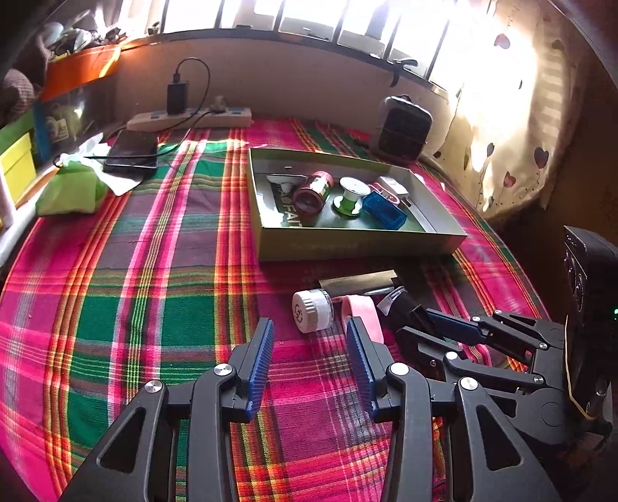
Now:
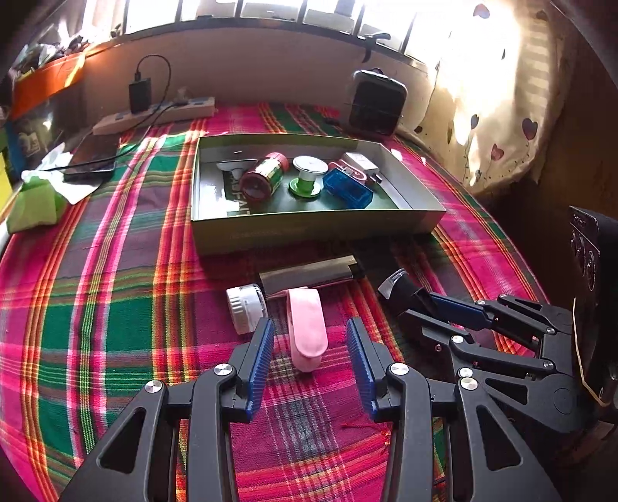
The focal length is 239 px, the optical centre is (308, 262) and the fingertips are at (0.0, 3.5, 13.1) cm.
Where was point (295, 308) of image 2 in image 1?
[354, 311]
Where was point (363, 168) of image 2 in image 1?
[396, 192]
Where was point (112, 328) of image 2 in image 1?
[168, 323]
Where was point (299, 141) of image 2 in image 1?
[339, 162]
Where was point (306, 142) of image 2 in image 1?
[345, 164]
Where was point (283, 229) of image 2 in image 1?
[333, 243]
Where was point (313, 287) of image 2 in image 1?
[365, 294]
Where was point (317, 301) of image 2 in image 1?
[372, 306]
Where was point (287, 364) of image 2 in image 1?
[344, 360]
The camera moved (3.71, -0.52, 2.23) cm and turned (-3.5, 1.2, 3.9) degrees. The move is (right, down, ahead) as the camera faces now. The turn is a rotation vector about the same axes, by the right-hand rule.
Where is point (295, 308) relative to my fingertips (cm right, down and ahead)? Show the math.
Same point in image 1: (354, 311)
Lens distortion: small
With the camera's turn undone = (354, 311) rotated by (3.5, -1.2, -3.9) degrees = (351, 293)
Parallax in x = 351 − 295 = 56 px
Pixels from centre = 351 − 308 = 43 px
Depth = (focal length × move right − pixels from centre × move ahead) / parallax = (239 × 3.71 − 43 × 2.23) / 56 = (886.69 − 95.89) / 56 = 790.8 / 56 = 14.1 cm
Right of the camera = (x − centre x) × depth / focal length = (295 − 308) × 14.1 / 239 = -0.8 cm
Down from the camera = (y − centre y) × depth / focal length = (308 − 262) × 14.1 / 239 = 2.7 cm
From the fingertips = (right, down, depth) − fingertips = (-0.8, 2.7, 14.1) − (0.0, 3.5, 13.1) = (-0.8, -0.8, 1.0) cm
Between the fingers? maybe
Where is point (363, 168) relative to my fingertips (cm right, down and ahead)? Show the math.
Same point in image 1: (396, 192)
Lens distortion: too large to triangulate
Depth by eye ≈ 26.1 cm
Right of the camera ≈ 6.5 cm
Down from the camera ≈ -11.2 cm
From the fingertips = (right, down, depth) − fingertips = (6.5, -11.2, 26.1) − (0.0, 3.5, 13.1) = (6.5, -14.7, 13.0) cm
Between the fingers? no
